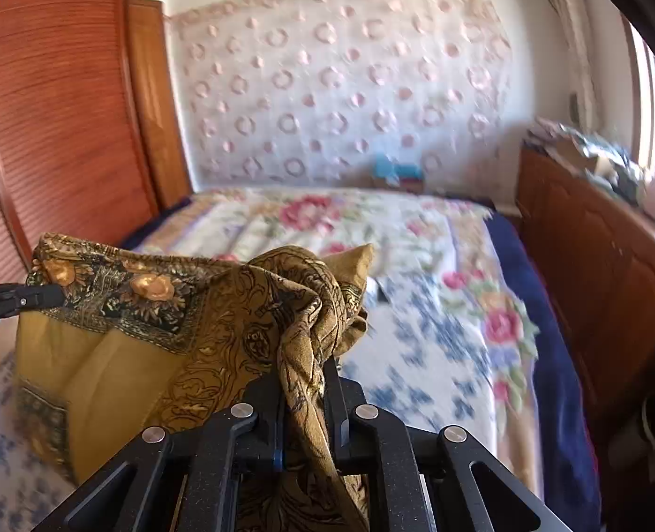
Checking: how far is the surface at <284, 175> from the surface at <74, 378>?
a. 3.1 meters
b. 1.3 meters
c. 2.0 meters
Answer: c
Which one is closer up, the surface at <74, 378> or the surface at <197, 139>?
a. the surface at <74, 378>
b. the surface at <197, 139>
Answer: a
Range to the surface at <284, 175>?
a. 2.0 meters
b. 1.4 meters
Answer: a
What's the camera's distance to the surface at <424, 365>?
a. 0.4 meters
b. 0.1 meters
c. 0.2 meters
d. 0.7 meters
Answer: c
